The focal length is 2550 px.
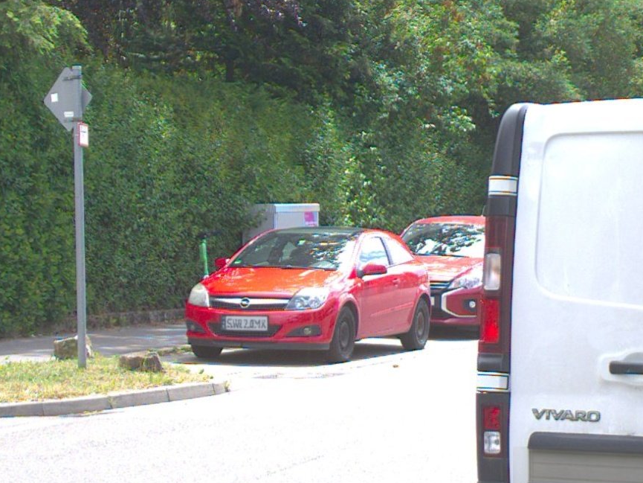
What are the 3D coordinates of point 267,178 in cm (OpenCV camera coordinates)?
(-76, -87, 3537)

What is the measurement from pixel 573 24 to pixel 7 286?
776 inches

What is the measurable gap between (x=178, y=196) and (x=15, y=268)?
4.43m

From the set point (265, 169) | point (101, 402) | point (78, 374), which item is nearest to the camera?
point (101, 402)

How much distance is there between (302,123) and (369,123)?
99.1 inches

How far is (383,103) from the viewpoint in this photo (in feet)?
133

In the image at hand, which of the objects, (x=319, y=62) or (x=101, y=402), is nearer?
(x=101, y=402)

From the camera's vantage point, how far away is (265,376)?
25.0m

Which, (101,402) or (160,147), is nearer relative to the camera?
(101,402)

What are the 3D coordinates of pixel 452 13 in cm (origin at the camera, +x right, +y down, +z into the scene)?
(235, -407, 4586)

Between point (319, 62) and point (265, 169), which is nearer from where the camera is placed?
point (265, 169)

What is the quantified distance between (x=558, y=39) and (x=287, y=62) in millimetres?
7586

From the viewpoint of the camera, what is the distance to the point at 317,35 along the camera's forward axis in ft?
131

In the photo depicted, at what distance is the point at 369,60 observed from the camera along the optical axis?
4089 cm

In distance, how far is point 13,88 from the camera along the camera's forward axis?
95.1 ft

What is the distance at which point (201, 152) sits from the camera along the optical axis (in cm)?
3349

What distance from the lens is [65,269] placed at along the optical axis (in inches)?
1159

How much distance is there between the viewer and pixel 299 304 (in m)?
26.2

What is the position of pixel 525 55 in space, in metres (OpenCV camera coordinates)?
(3.66, -3.31, 45.68)

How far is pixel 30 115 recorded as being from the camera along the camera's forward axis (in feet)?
94.7

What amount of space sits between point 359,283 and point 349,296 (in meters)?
0.29

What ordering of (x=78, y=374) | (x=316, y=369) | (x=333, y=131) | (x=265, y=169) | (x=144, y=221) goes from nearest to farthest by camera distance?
1. (x=78, y=374)
2. (x=316, y=369)
3. (x=144, y=221)
4. (x=265, y=169)
5. (x=333, y=131)

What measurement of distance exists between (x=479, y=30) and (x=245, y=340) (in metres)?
16.4
